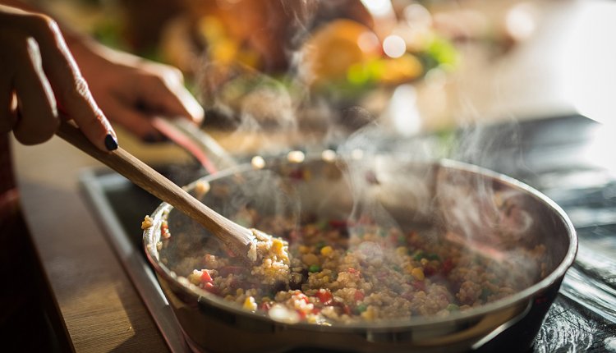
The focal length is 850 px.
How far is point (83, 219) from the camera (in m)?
0.75
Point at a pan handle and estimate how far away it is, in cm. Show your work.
Location: (195, 143)
Opposite edges: (156, 116), (231, 167)
Apparent span = √((231 - 156)² + (167 - 116)²) = 91 px
Actual span ≈ 7.6 cm
Distance = focal length · actual span / apparent span = 850 · 7.6 / 91 = 71.0 cm
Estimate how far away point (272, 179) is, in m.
0.70
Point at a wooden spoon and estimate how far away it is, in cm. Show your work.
Location: (164, 190)
Opposite edges: (61, 125), (250, 245)
Apparent span = √((250 - 61)² + (245 - 125)²) = 224 px
Actual span ≈ 14.8 cm
Distance = focal length · actual span / apparent span = 850 · 14.8 / 224 = 56.2 cm
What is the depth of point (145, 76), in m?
0.76
